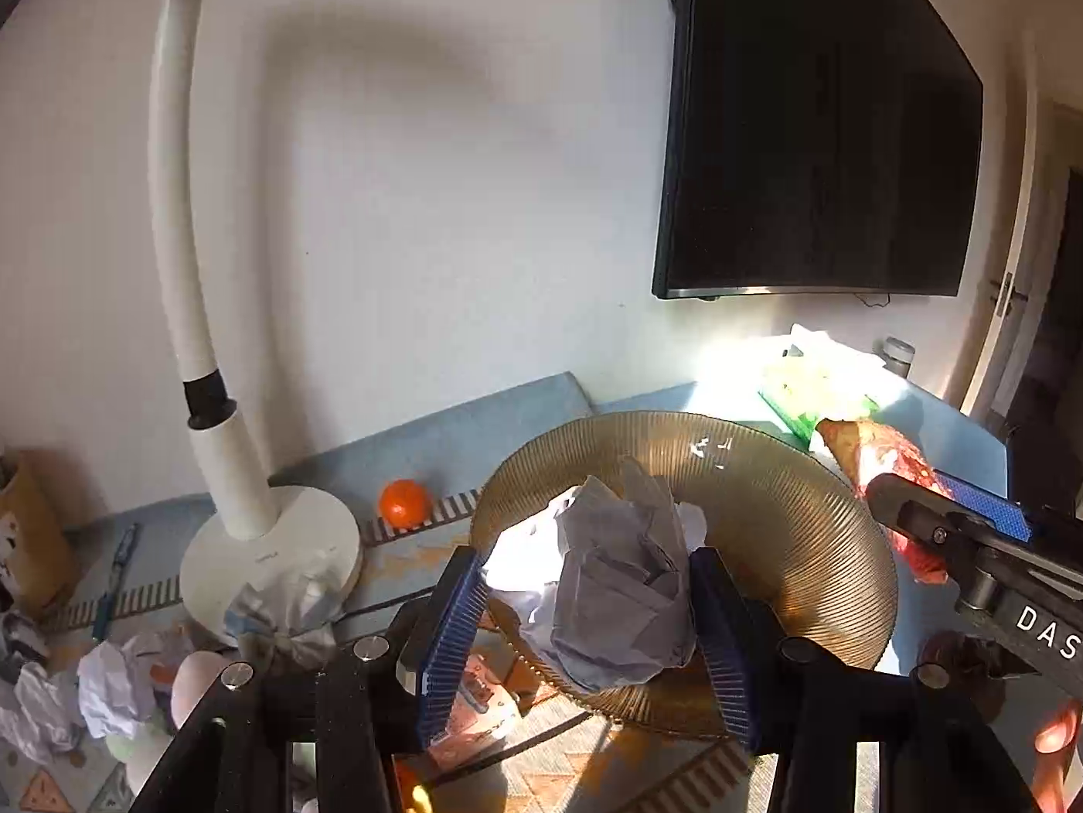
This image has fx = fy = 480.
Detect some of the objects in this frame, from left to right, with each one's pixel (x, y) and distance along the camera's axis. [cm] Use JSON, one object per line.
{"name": "orange fruit", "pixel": [403, 503], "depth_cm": 34.3}
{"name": "amber glass bowl", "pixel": [791, 536], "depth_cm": 33.9}

